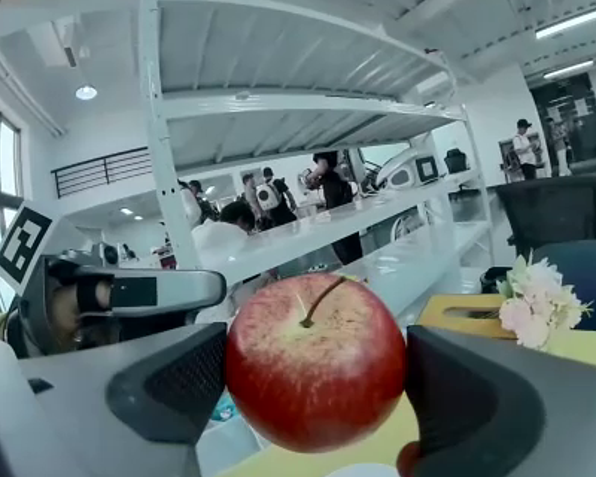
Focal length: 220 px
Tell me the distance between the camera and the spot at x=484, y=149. approx. 12.4 feet
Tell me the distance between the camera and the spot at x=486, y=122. approx. 11.6 feet
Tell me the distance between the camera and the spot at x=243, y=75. approx. 3.3 feet
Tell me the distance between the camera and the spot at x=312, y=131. approx. 3.4 feet
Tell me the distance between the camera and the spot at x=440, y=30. approx. 6.4 feet
